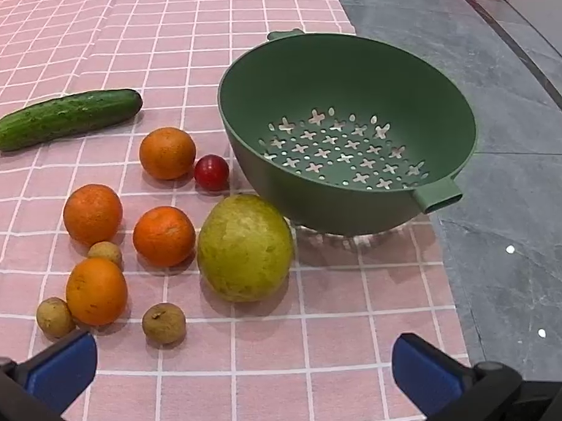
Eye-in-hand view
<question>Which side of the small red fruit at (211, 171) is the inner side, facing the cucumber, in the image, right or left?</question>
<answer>left</answer>
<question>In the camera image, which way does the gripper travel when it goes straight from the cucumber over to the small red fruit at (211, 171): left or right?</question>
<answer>right</answer>
